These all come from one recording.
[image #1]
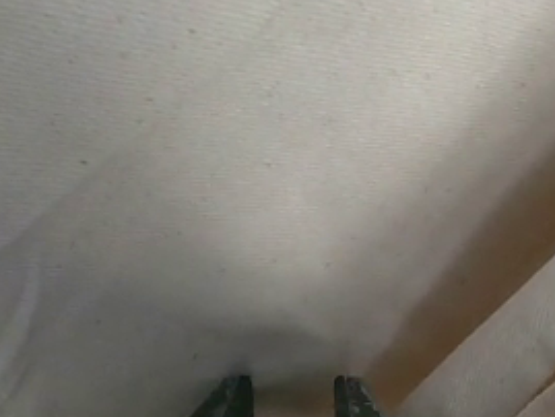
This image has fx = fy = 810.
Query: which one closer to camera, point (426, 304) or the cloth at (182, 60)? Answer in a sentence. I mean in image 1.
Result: The cloth at (182, 60) is nearer the lens.
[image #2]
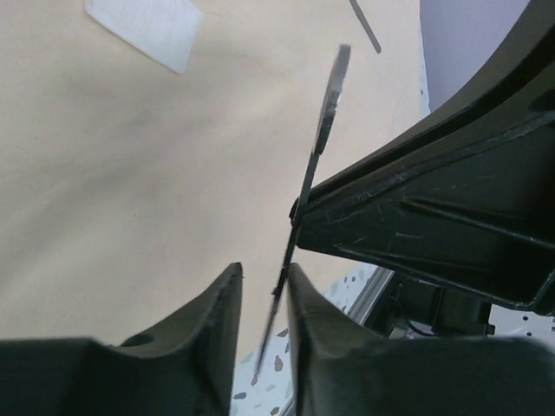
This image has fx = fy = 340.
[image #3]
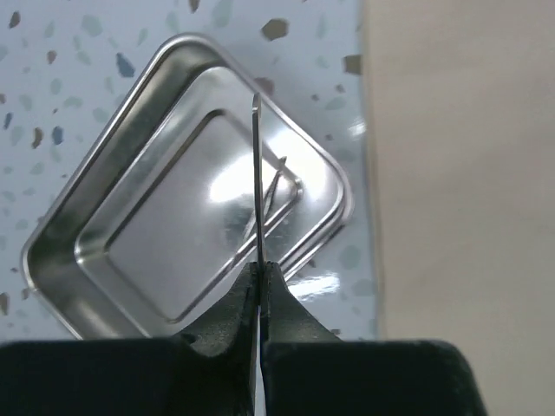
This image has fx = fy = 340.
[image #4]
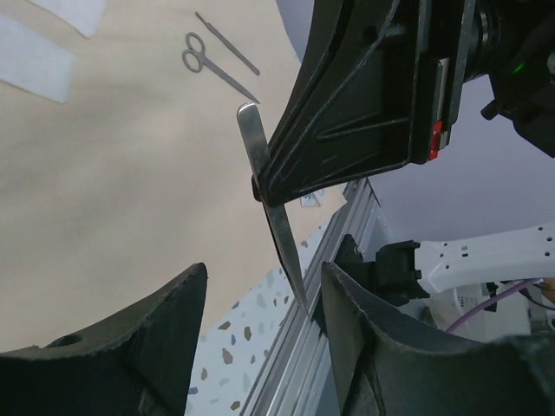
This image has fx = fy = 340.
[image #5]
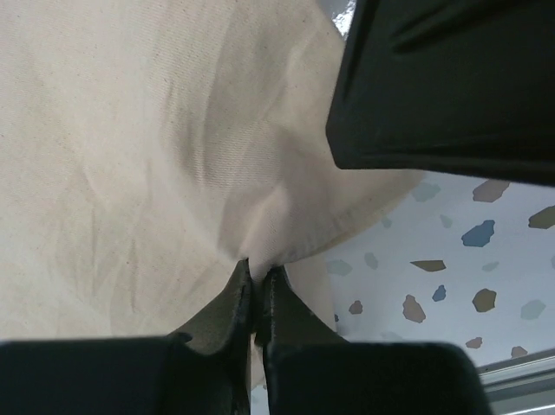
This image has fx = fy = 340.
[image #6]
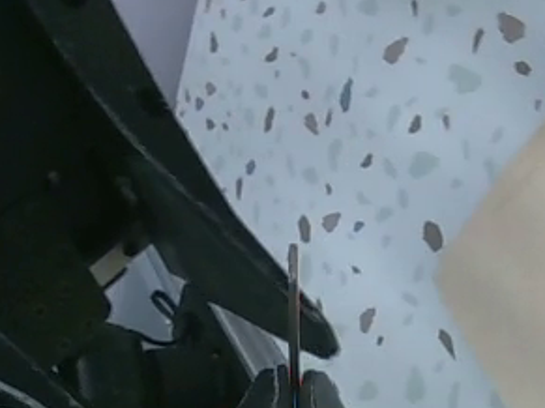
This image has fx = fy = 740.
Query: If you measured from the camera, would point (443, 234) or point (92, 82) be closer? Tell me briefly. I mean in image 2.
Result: Point (443, 234), by the look of it.
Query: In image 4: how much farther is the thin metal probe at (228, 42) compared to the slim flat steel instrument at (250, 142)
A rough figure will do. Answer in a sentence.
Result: The thin metal probe at (228, 42) is 13 inches farther back.
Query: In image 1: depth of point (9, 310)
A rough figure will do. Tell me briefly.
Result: About 5 inches from the camera.
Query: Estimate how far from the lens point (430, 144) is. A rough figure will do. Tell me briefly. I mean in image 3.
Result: Roughly 9 inches from the viewpoint.
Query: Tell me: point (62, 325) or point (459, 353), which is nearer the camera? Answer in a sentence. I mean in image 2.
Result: Pretty sure it's point (459, 353).
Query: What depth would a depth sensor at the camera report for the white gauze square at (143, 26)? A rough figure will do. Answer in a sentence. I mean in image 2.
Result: It's 8 inches away.
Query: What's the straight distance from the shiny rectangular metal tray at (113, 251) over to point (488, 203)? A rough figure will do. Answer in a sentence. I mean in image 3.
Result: They're about 12 inches apart.
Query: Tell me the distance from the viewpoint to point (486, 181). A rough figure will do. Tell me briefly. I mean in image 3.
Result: 9 inches from the camera.
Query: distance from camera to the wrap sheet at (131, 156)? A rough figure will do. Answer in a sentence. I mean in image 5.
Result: The wrap sheet at (131, 156) sits about 7 inches away.
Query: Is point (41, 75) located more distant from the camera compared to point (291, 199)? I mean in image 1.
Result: no
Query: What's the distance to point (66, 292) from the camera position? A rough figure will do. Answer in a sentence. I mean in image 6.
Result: It's roughly 9 inches from the lens.
